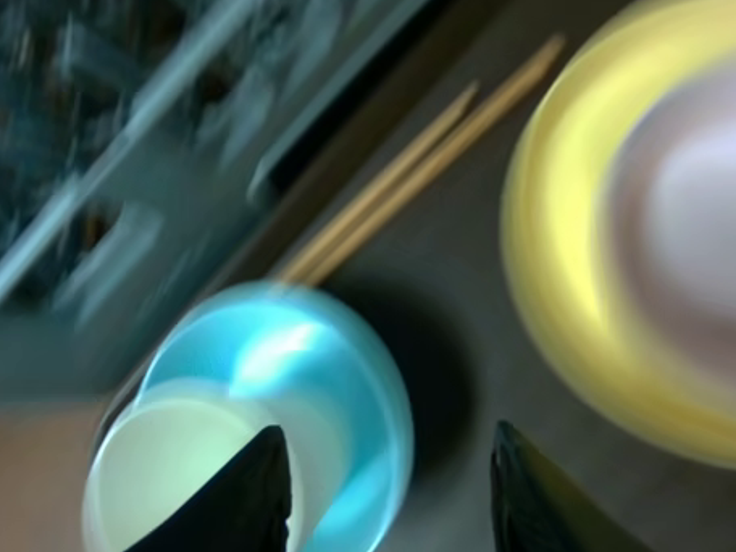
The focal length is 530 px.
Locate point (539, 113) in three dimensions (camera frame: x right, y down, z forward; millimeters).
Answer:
(73, -69, 220)

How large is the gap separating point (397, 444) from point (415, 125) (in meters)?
0.145

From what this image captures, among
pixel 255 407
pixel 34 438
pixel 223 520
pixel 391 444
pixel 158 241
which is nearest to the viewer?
pixel 223 520

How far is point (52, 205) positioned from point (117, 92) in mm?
140

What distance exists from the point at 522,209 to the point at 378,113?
8.2cm

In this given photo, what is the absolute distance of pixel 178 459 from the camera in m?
0.170

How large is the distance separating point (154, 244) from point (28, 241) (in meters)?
0.049

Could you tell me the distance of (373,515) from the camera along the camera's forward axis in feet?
0.648

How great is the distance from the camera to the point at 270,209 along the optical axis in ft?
0.847

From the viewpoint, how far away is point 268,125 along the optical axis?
221 millimetres

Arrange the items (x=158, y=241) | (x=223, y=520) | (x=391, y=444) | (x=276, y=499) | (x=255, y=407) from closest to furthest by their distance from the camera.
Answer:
(x=223, y=520) < (x=276, y=499) < (x=255, y=407) < (x=391, y=444) < (x=158, y=241)

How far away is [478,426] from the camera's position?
0.748 feet

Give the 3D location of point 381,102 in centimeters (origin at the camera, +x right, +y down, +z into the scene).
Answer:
(0.7, -8.2, 24.8)

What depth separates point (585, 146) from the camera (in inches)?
8.67

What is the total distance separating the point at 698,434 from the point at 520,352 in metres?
0.074

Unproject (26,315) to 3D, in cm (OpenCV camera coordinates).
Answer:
(-13.5, 1.6, 20.9)

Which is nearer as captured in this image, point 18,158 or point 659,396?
point 659,396

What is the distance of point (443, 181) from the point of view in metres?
0.244

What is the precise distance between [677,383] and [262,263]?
0.623 feet

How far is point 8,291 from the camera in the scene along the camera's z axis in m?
0.194

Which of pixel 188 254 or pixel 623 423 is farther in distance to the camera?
pixel 188 254

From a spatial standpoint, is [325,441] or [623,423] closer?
[325,441]

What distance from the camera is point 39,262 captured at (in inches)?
7.65
